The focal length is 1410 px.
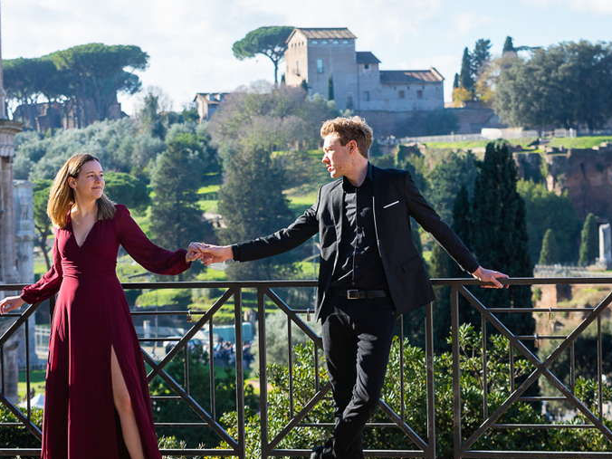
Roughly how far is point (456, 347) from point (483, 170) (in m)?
32.7

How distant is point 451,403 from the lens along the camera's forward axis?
54.8 ft

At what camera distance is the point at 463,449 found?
23.4 ft

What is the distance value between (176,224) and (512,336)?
70341 mm

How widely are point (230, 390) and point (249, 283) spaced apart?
25786 millimetres

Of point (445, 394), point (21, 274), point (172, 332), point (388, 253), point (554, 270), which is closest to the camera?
point (388, 253)

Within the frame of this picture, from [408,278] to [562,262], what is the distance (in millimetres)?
70437

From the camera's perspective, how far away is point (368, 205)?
6.40m

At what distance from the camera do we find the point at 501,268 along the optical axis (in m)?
37.0

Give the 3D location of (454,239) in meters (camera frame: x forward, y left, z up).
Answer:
(6.43, -0.68, -0.05)

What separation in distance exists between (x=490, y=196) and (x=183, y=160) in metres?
41.3

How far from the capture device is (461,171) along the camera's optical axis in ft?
254

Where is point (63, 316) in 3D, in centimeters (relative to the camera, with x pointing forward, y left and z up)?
(654, 113, -41)

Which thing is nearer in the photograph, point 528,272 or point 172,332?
point 528,272

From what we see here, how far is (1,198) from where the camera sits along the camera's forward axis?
30910 mm

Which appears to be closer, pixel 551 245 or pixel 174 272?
pixel 174 272

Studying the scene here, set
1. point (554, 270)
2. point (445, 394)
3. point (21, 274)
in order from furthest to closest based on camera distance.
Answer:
point (554, 270) → point (21, 274) → point (445, 394)

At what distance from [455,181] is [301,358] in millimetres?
57503

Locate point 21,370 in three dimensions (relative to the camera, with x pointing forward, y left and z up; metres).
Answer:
(40.26, 8.19, -4.06)

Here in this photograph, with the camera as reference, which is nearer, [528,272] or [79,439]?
[79,439]

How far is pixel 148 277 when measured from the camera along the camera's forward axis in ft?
228

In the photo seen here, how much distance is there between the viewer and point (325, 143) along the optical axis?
6.57 m

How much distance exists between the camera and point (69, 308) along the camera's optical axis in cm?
651
